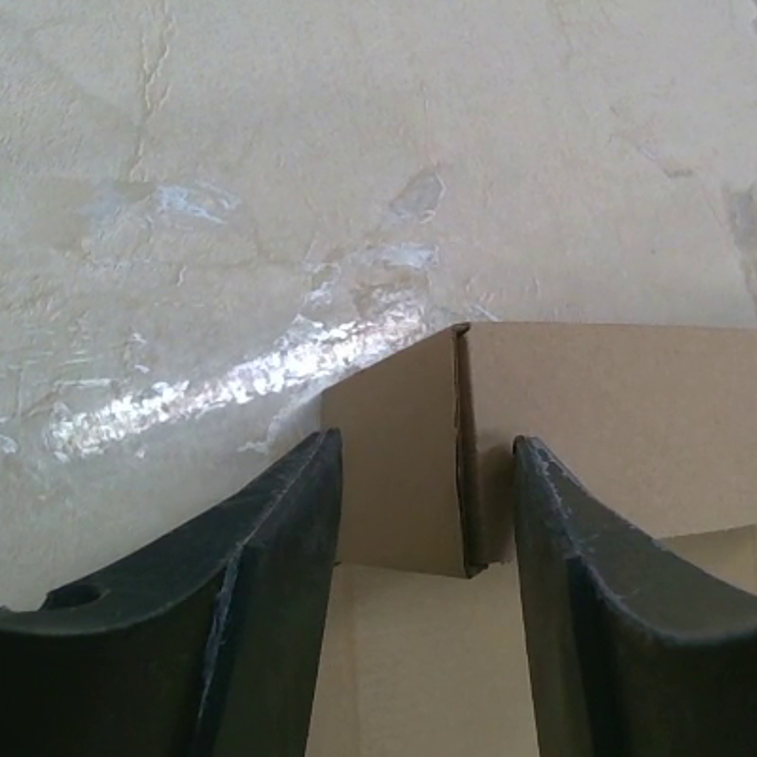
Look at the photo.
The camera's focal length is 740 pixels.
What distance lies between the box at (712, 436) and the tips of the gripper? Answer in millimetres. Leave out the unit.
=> 72
